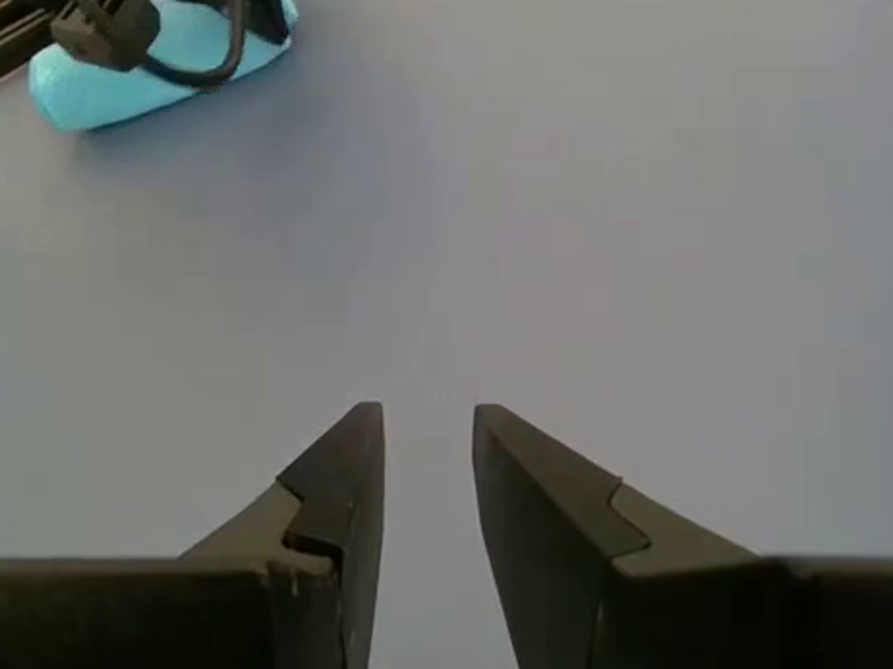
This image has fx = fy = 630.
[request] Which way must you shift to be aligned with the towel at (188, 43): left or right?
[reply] left
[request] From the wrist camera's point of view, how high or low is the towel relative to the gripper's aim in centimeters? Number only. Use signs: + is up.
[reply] 8
